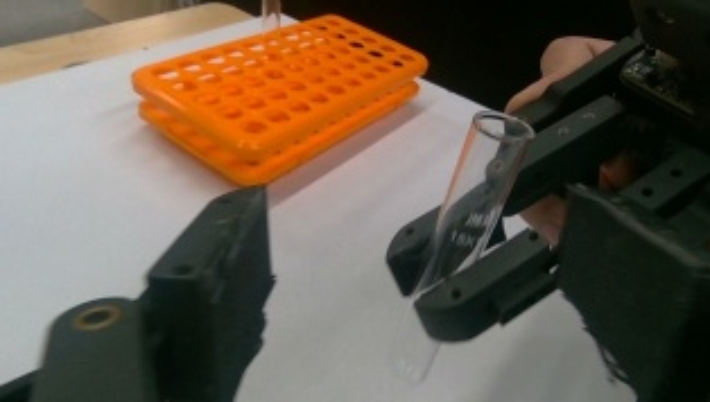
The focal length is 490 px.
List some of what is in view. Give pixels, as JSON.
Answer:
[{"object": "clear glass test tube", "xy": [462, 231]}]

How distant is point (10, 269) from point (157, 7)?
174.7 cm

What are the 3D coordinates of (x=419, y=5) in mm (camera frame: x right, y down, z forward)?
(149, -450, 1135)

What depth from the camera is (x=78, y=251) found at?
284mm

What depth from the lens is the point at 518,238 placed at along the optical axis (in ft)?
0.43

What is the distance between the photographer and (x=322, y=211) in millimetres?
348

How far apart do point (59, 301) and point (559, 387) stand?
10.81 inches

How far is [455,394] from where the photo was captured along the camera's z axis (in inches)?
10.11

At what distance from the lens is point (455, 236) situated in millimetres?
127

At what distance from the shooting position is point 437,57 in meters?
1.15

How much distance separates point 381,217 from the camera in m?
0.35

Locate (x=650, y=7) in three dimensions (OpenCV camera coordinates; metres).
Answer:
(0.079, -0.051, 0.129)

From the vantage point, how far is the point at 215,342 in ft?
0.24

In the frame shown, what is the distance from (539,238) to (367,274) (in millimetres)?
188

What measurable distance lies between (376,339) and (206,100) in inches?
8.04

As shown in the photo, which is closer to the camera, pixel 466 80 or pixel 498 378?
pixel 498 378

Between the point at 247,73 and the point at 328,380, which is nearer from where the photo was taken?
the point at 328,380
